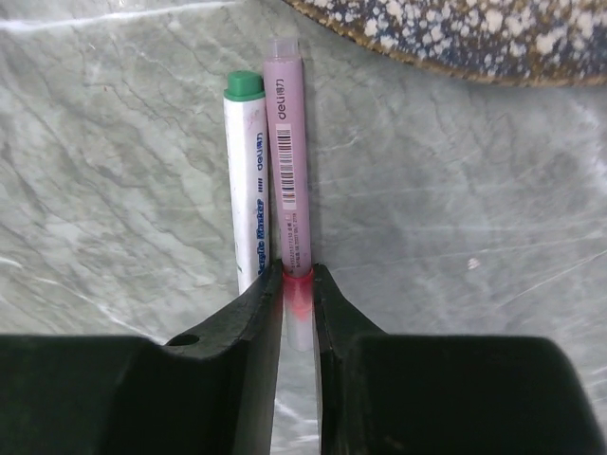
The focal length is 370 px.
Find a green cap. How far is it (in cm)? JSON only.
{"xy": [245, 84], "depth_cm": 10.8}
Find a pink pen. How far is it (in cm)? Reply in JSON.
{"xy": [283, 66], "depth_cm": 10.5}
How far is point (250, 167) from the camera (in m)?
0.120
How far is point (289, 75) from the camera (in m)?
0.106
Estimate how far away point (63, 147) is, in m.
0.125
